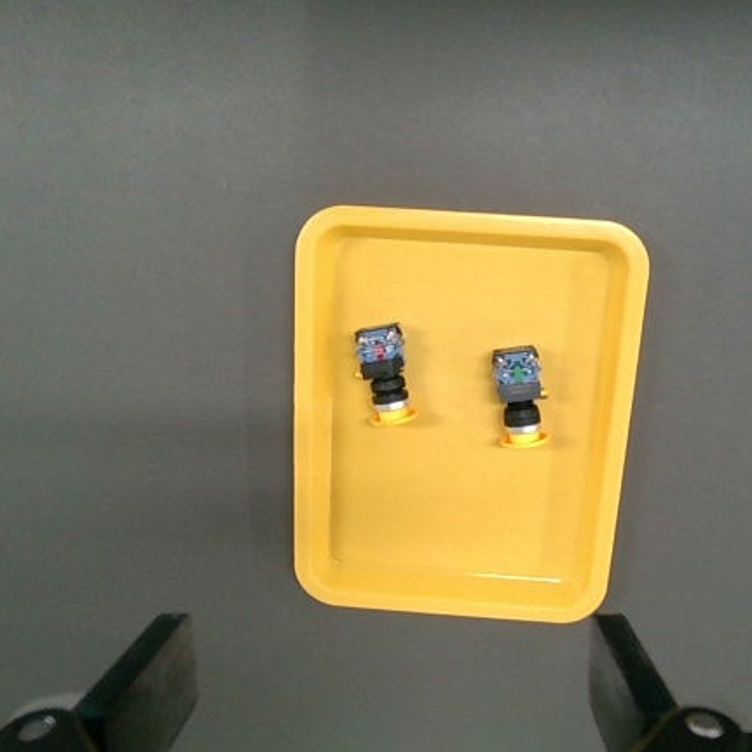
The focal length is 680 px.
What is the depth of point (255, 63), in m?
0.507
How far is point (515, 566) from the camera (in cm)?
59.7
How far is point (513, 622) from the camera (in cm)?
61.1
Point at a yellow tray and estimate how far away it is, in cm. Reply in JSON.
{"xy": [424, 519], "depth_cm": 59.1}
